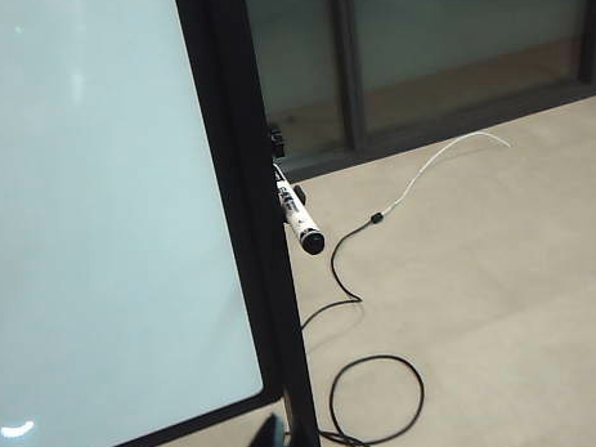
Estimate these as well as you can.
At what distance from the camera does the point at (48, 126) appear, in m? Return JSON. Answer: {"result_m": 0.353}
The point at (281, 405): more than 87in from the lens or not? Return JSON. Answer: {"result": false}
